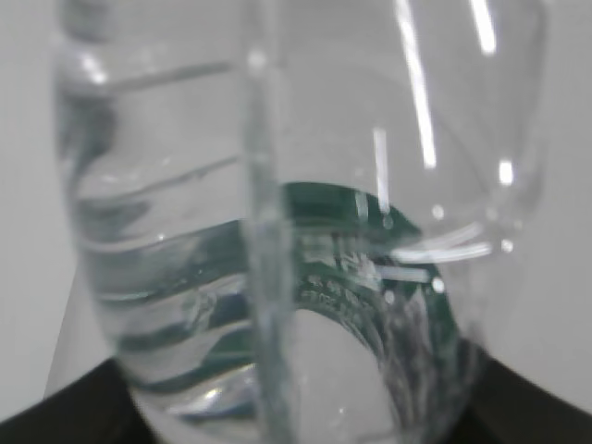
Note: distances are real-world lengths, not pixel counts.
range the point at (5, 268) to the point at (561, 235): 43.9 cm.
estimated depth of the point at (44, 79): 46.1 cm.
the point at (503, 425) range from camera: 6.2 cm.
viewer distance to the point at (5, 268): 37.9 cm.
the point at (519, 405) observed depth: 6.8 cm.
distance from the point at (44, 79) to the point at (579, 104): 48.6 cm.
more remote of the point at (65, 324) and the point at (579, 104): The point at (65, 324).
